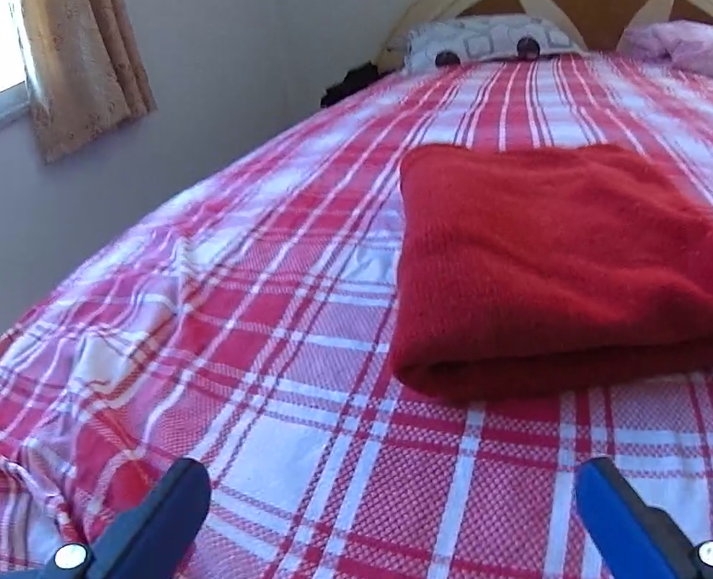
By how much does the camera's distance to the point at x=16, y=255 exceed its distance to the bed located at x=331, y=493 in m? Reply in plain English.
Depth difference is 0.841 metres.
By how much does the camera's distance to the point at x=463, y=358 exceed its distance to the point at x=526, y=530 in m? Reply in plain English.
Depth difference is 0.048 metres.
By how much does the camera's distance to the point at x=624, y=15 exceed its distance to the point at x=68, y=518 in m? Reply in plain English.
Depth difference is 1.146 metres.
